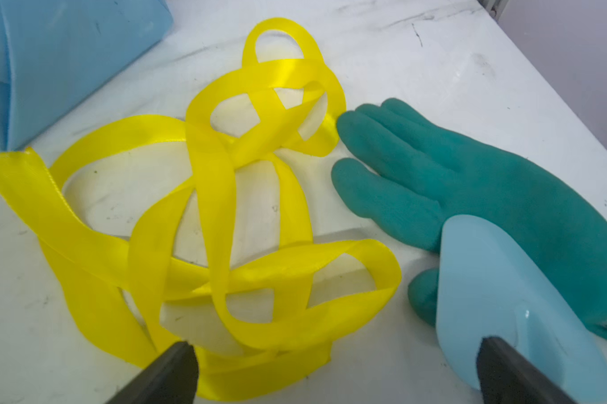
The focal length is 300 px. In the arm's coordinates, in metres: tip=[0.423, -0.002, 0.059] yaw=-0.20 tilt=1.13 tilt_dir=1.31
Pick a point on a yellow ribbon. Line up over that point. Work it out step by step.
Yellow ribbon: at (212, 183)
Going straight down, the gripper lands at: (322, 376)
Offset right in the picture ≈ -0.057 m
Offset up in the picture ≈ 0.069 m
Picture right, in the arm's axes = (cos(yaw), sin(yaw)) = (cos(-0.20), sin(-0.20)) = (0.980, -0.199)
Picture up, in the arm's axes = (-sin(yaw), cos(yaw)) = (0.199, 0.980)
Move = offset right × picture right + offset up × picture up = -0.057 × (0.980, -0.199) + 0.069 × (0.199, 0.980) = (-0.042, 0.079) m
New position = tip + move = (0.423, -0.002) + (-0.042, 0.079) = (0.381, 0.077) m
Length of the move = √((-0.042)² + 0.079²) = 0.089 m
Lined up before moving (within 0.02 m)? 0.089 ≥ 0.02, so no
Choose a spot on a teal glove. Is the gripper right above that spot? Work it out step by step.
Teal glove: at (489, 187)
Going straight down, the gripper lands at: (322, 376)
Offset right in the picture ≈ 0.101 m
Offset up in the picture ≈ 0.097 m
Picture right, in the arm's axes = (cos(yaw), sin(yaw)) = (cos(-0.20), sin(-0.20)) = (0.980, -0.199)
Picture up, in the arm's axes = (-sin(yaw), cos(yaw)) = (0.199, 0.980)
Move = offset right × picture right + offset up × picture up = 0.101 × (0.980, -0.199) + 0.097 × (0.199, 0.980) = (0.118, 0.075) m
New position = tip + move = (0.423, -0.002) + (0.118, 0.075) = (0.541, 0.073) m
Length of the move = √(0.118² + 0.075²) = 0.140 m
Lined up (within 0.02 m)? 0.140 ≥ 0.02, so no
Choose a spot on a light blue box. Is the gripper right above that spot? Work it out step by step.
Light blue box: at (27, 15)
Going straight down, the gripper lands at: (322, 376)
Offset right in the picture ≈ -0.149 m
Offset up in the picture ≈ 0.124 m
Picture right, in the arm's axes = (cos(yaw), sin(yaw)) = (cos(-0.20), sin(-0.20)) = (0.980, -0.199)
Picture up, in the arm's axes = (-sin(yaw), cos(yaw)) = (0.199, 0.980)
Move = offset right × picture right + offset up × picture up = -0.149 × (0.980, -0.199) + 0.124 × (0.199, 0.980) = (-0.121, 0.151) m
New position = tip + move = (0.423, -0.002) + (-0.121, 0.151) = (0.302, 0.149) m
Length of the move = √((-0.121)² + 0.151²) = 0.193 m
Lined up (within 0.02 m)? 0.193 ≥ 0.02, so no
